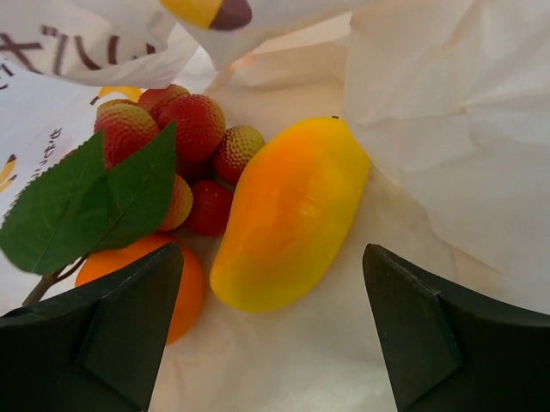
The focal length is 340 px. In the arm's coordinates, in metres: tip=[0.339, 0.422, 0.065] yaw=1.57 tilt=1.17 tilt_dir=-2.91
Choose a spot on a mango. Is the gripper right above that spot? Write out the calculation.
Mango: pixel (291, 210)
Going straight down, the gripper lands at: (290, 255)
Error right in the picture ≈ 0.004 m
Error up in the picture ≈ 0.021 m
Picture right, in the arm's axes = (cos(yaw), sin(yaw)) = (cos(1.57), sin(1.57)) = (0.001, 1.000)
Picture up, in the arm's axes = (-sin(yaw), cos(yaw)) = (-1.000, 0.001)
Move = error right · picture right + error up · picture up = 0.004 · (0.001, 1.000) + 0.021 · (-1.000, 0.001) = (-0.021, 0.004) m
New position = tip + move = (0.339, 0.422) + (-0.021, 0.004) = (0.318, 0.426) m
Distance to move = √((-0.021)² + 0.004²) = 0.021 m
Lined up (within 0.02 m)? 0.021 ≥ 0.02, so no
